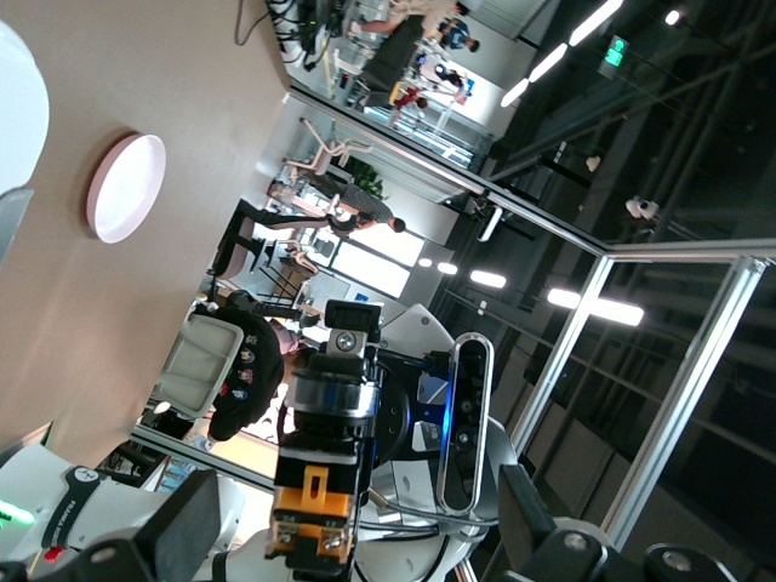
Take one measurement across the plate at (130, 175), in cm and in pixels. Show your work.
Physical span ≈ 17.9 cm
Edges: (102, 239), (148, 135)
Span in the image = √((148 - 102)² + (239 - 135)²) = 114 px
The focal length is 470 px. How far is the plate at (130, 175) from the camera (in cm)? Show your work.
Distance from the camera = focal length × physical span / span in the image = 470 × 17.9 / 114 = 73.8 cm
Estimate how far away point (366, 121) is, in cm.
138.3
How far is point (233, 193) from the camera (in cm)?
136.5
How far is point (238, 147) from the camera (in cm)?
122.0
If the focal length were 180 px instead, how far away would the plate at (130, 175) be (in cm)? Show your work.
Distance from the camera = focal length × physical span / span in the image = 180 × 17.9 / 114 = 28.3 cm
